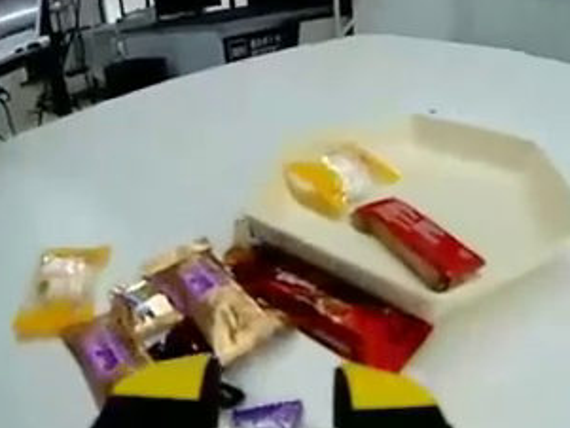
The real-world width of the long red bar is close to 0.029 m.
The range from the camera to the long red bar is 0.169 m.
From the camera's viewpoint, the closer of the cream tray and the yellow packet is the yellow packet.
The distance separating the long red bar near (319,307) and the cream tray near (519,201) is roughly 0.168 m.
